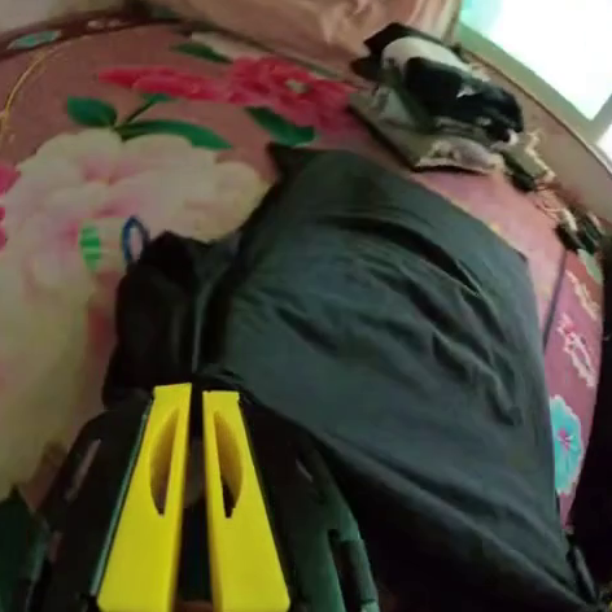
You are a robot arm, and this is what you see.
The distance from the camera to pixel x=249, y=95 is 34 in.
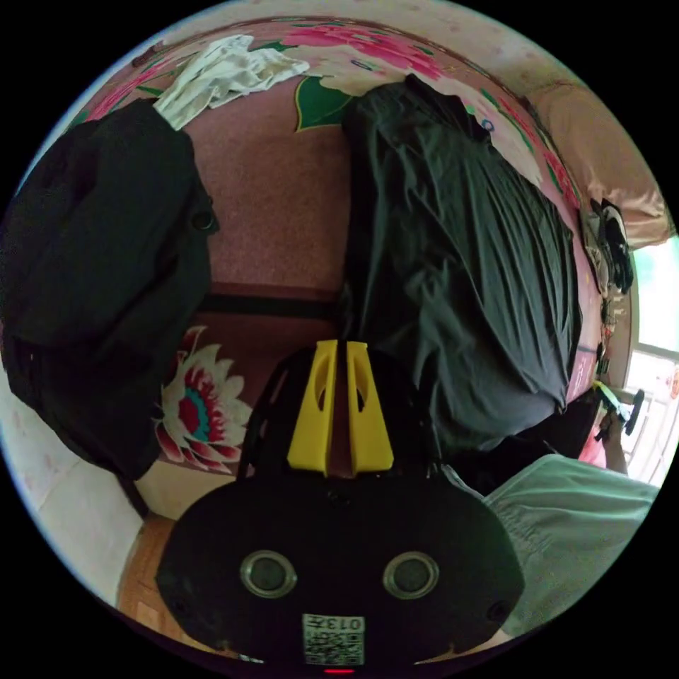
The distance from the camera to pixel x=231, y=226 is 6 in.
